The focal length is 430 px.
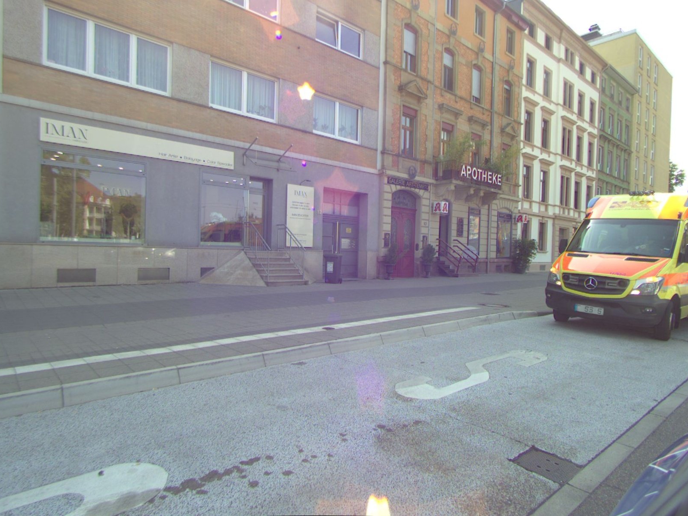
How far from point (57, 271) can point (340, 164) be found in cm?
1051

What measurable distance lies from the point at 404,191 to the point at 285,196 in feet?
22.8

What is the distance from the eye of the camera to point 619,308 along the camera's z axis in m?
7.63

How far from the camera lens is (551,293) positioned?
859cm

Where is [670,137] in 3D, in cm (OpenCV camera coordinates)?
(3821, -1367, 5226)

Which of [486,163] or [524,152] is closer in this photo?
[486,163]

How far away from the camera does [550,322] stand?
8.43 metres

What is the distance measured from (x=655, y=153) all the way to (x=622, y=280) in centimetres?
5076

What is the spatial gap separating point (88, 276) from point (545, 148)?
28.8 metres

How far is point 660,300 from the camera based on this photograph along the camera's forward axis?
7.43 meters

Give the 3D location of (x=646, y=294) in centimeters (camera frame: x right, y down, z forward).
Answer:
(505, 59, 744)

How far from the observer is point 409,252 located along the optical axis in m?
20.5

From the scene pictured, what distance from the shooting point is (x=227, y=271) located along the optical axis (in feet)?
43.4

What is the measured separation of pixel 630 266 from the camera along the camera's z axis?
770 centimetres

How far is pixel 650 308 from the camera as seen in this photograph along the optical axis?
7.43 metres

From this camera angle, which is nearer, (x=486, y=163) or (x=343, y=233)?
(x=343, y=233)

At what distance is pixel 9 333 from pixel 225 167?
8.88 metres

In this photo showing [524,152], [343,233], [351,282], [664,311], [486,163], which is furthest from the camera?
[524,152]

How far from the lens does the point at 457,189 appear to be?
889 inches

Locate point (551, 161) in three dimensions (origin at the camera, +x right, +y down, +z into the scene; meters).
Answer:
(14.39, -6.45, 30.50)

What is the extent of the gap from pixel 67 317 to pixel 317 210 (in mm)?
10589

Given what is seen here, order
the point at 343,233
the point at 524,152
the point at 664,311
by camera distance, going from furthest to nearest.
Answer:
the point at 524,152
the point at 343,233
the point at 664,311

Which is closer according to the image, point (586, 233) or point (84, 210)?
point (586, 233)
